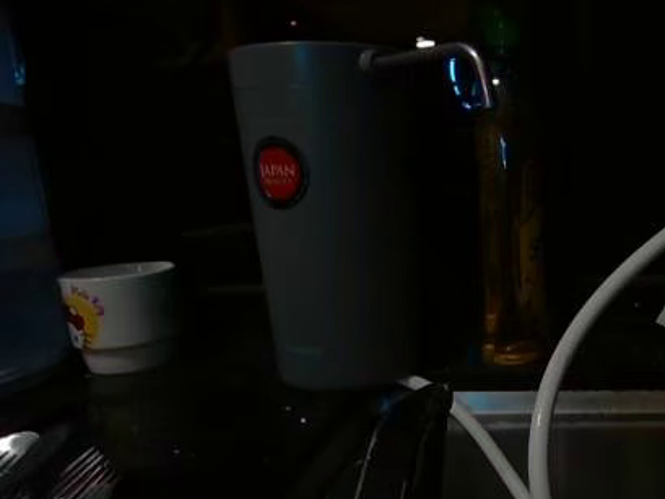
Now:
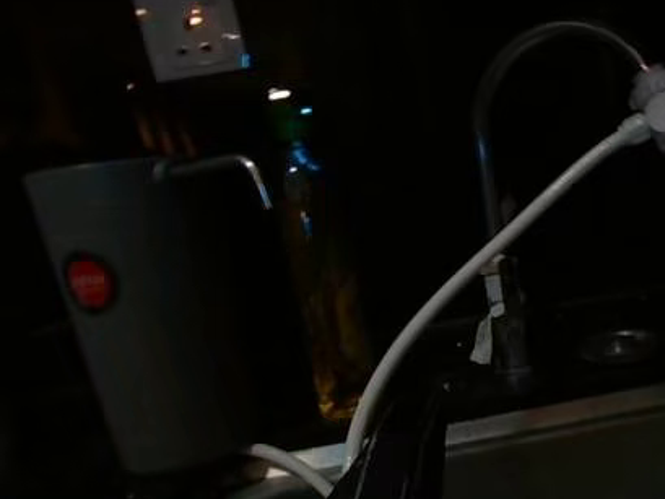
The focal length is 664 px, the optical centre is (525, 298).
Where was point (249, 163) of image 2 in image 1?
[473, 52]
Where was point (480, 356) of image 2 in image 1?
out of view
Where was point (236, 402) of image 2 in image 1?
[401, 327]
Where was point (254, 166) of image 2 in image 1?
[477, 57]
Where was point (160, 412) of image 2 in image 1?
[326, 324]
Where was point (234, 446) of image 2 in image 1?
[393, 374]
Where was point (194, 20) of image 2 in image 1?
out of view
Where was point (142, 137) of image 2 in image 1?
[339, 32]
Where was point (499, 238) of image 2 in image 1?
out of view
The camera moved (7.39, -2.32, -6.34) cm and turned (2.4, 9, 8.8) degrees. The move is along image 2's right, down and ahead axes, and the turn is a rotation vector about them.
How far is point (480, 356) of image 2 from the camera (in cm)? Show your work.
Same point in image 1: out of view, so can't triangulate
Estimated depth: about 59.8 cm
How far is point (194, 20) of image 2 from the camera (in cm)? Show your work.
Same point in image 1: out of view, so can't triangulate
Estimated depth: about 58.6 cm
